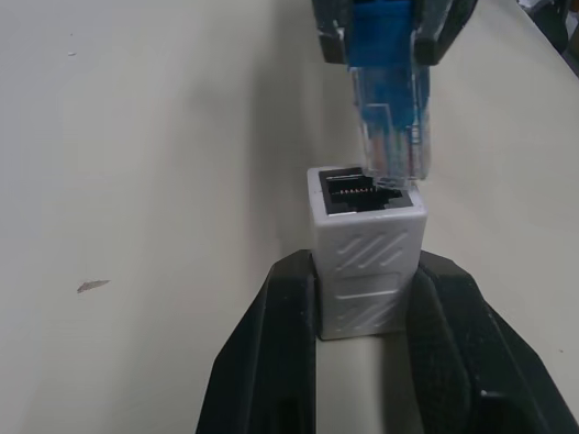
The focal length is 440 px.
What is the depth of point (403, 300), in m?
0.090
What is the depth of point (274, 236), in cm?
11.7
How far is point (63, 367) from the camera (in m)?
0.093
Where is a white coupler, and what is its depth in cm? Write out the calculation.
Pixel: (368, 248)
Edges: (312, 254), (421, 248)
Size in the image = √((421 − 312)² + (254 − 248)²) = 109 px
Actual size ≈ 2.0 cm
Distance = focal length × actual size ÷ size in the image = 440 × 2.0 ÷ 109 = 8.1 cm
